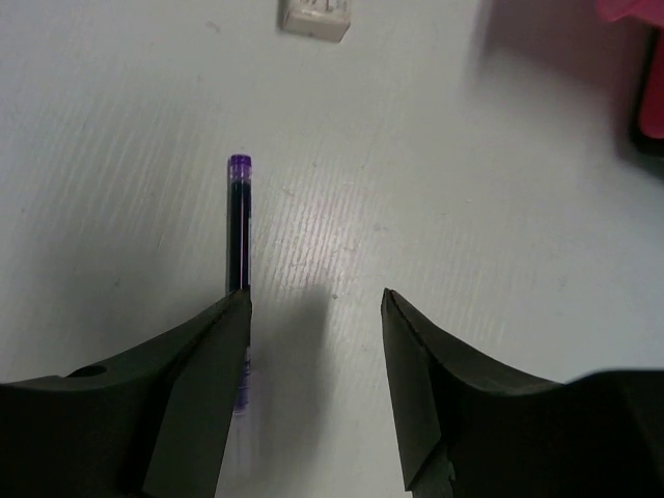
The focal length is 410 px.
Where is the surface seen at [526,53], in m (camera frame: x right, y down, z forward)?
(0.114, -0.119, 0.237)

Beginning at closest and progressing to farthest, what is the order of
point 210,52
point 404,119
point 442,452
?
1. point 442,452
2. point 210,52
3. point 404,119

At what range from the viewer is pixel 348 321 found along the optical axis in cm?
19.9

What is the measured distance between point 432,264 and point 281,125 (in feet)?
0.34

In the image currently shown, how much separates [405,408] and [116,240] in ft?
0.45

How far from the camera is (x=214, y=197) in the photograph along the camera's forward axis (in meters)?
0.18

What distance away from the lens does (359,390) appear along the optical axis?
19.8 cm

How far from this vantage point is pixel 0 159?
16.4 cm

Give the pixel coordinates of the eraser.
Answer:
(316, 16)

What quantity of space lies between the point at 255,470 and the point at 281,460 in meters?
0.01

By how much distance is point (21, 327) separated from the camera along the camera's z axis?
0.533ft

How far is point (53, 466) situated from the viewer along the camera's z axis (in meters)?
0.05

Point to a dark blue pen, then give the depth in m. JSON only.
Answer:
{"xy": [240, 222], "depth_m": 0.185}

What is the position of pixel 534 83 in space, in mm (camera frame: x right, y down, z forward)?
(119, -101, 237)

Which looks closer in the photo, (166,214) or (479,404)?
(479,404)

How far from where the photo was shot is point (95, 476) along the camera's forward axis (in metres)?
0.06

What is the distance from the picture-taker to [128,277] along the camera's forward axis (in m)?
0.17

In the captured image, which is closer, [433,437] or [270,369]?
[433,437]

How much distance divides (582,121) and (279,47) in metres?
0.19
